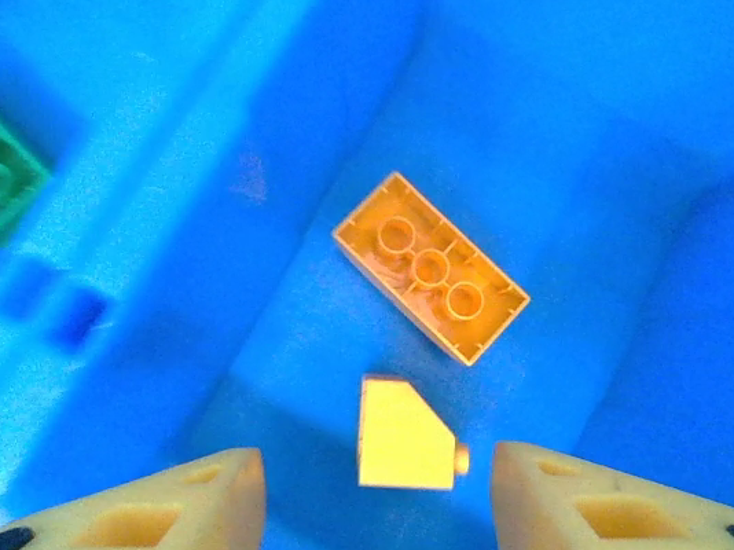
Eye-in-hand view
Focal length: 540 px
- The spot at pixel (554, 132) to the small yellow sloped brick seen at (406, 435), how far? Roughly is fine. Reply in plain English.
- The distance of the spot at pixel (554, 132) from the small yellow sloped brick seen at (406, 435) is about 0.13 meters.
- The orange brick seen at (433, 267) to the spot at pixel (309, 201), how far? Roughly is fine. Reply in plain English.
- The distance of the orange brick seen at (433, 267) from the spot at pixel (309, 201) is about 0.05 meters.
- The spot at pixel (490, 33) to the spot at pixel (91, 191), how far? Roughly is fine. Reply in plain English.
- The distance of the spot at pixel (490, 33) from the spot at pixel (91, 191) is about 0.18 meters.
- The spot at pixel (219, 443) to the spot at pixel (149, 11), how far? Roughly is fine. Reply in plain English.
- The distance of the spot at pixel (219, 443) from the spot at pixel (149, 11) is about 0.17 meters.
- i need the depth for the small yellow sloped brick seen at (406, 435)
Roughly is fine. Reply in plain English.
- The z-distance from the camera to the small yellow sloped brick seen at (406, 435) is 0.16 meters.
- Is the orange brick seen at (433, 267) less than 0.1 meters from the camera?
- No
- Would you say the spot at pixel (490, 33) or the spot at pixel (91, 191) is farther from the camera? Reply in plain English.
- Of the spot at pixel (490, 33) and the spot at pixel (91, 191), the one with the larger depth is the spot at pixel (490, 33).
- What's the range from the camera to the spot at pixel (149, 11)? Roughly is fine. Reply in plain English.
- In this image, the depth of the spot at pixel (149, 11) is roughly 0.21 meters.
